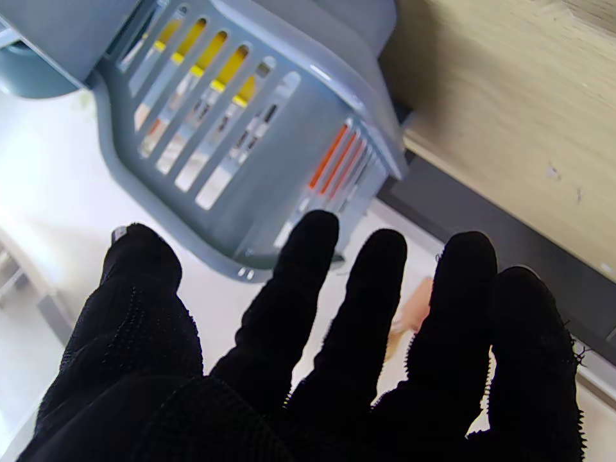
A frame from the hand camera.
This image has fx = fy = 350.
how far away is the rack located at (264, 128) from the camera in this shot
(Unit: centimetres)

~21.7 cm

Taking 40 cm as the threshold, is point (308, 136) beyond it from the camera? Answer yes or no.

No

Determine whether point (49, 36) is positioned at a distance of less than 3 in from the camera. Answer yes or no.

No

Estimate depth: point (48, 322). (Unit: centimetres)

~82.8 cm

